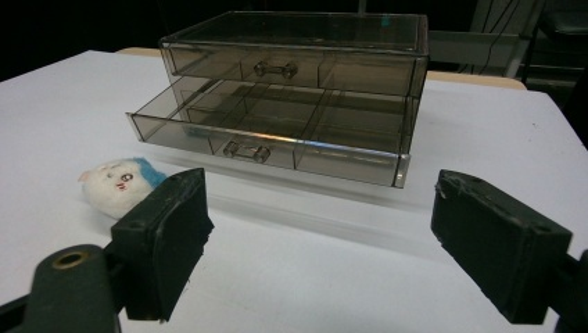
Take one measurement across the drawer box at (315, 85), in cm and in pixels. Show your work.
Physical span ≈ 23.2 cm
Edge pixels: (164, 59), (418, 103)
Span in the image = sqrt((418 - 164)^2 + (103 - 59)^2) = 258 px
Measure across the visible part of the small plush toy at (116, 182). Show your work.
Physical span ≈ 5.3 cm
Edge pixels: (91, 204), (145, 159)
Span in the image = sqrt((145 - 91)^2 + (204 - 159)^2) = 70 px
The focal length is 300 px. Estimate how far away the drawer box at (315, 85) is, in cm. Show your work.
Depth = focal length * physical span / span in the image = 300 * 23.2 / 258 = 27.0 cm
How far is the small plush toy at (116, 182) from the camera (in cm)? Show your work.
Depth = focal length * physical span / span in the image = 300 * 5.3 / 70 = 22.7 cm
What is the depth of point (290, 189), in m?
0.261
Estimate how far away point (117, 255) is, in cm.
6.4
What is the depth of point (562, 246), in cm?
6.1
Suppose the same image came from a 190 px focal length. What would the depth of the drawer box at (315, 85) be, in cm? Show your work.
Depth = focal length * physical span / span in the image = 190 * 23.2 / 258 = 17.1 cm
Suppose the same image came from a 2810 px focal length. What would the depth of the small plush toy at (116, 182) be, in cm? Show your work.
Depth = focal length * physical span / span in the image = 2810 * 5.3 / 70 = 212.8 cm
